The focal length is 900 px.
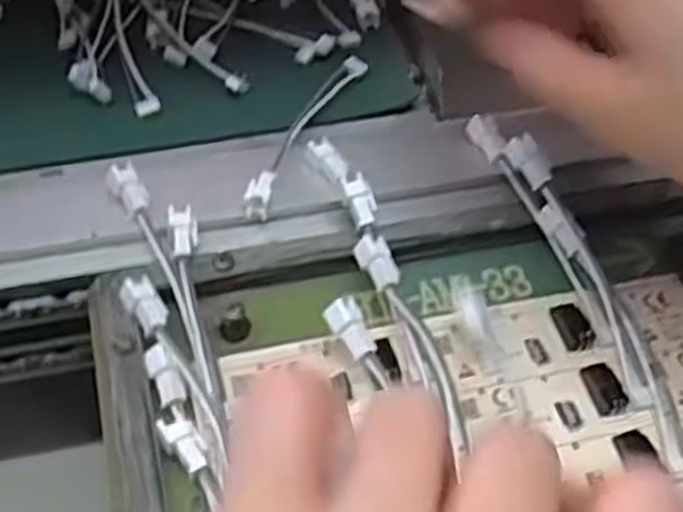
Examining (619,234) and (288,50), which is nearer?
(619,234)

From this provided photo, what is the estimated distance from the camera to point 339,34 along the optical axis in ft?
1.276

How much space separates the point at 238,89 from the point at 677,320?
0.610 ft

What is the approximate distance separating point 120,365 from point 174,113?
4.69 inches

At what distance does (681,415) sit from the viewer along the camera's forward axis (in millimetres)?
288

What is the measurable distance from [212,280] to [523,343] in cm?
10.4

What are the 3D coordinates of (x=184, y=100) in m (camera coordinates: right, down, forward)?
(-0.062, -0.062, 0.357)

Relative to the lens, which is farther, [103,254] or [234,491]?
[103,254]

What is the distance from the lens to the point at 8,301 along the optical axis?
0.978 feet

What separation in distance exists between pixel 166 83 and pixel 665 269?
203mm

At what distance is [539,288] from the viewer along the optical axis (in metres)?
0.313

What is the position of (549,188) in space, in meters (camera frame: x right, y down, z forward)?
(0.072, -0.023, 0.313)

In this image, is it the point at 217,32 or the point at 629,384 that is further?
the point at 217,32

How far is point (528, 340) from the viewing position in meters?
0.298

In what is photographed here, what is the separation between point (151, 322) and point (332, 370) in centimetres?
5.9

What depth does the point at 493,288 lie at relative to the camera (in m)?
0.314

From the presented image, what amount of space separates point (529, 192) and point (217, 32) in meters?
0.149

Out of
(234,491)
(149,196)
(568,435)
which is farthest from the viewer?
(149,196)

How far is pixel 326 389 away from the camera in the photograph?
17.2 centimetres

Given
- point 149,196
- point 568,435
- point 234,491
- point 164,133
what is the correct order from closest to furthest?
point 234,491 < point 568,435 < point 149,196 < point 164,133

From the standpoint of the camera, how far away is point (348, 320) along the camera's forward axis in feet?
0.901

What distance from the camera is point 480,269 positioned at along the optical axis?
12.47 inches

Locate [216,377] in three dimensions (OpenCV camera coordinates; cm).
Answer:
(-3.9, 3.8, 27.9)
